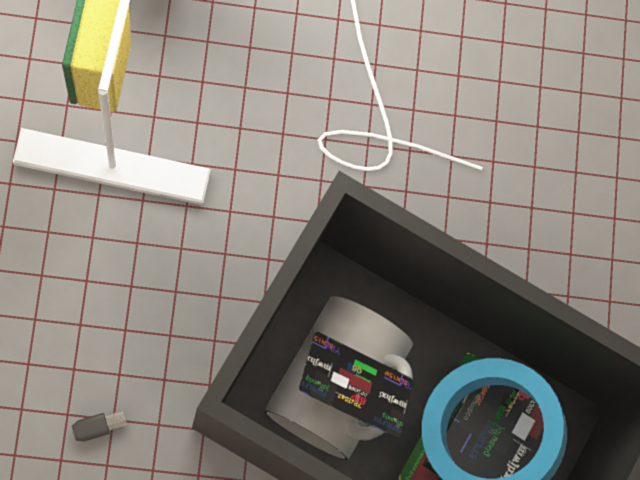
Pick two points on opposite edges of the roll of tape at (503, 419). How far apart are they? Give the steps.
Actual span ≈ 10.3 cm
Opposite edges: (423, 419), (564, 419)
Apparent span = 564 − 423 = 141 px
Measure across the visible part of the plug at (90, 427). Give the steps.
Actual span ≈ 4.2 cm
Opposite edges: (73, 433), (124, 418)
Apparent span = √((124 − 73)² + (433 − 418)²) = 53 px
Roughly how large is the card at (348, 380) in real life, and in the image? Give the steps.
Actual span ≈ 8.5 cm
Opposite edges: (307, 360), (406, 408)
Apparent span = √((406 − 307)² + (408 − 360)²) = 110 px
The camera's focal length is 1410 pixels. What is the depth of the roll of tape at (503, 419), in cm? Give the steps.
Depth = focal length × actual span ÷ apparent span = 1410 × 10.3 ÷ 141 = 103.0 cm
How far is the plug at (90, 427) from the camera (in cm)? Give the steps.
Depth = focal length × actual span ÷ apparent span = 1410 × 4.2 ÷ 53 = 111.7 cm
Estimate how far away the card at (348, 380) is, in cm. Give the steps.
Depth = focal length × actual span ÷ apparent span = 1410 × 8.5 ÷ 110 = 109.0 cm
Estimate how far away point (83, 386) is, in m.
1.136
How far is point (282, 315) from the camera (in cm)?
116.3
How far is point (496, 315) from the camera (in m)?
1.096
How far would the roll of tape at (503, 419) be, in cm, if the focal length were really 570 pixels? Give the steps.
Depth = focal length × actual span ÷ apparent span = 570 × 10.3 ÷ 141 = 41.6 cm
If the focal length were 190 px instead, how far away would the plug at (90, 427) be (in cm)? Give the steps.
Depth = focal length × actual span ÷ apparent span = 190 × 4.2 ÷ 53 = 15.1 cm
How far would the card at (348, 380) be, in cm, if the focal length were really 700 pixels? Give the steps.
Depth = focal length × actual span ÷ apparent span = 700 × 8.5 ÷ 110 = 54.1 cm
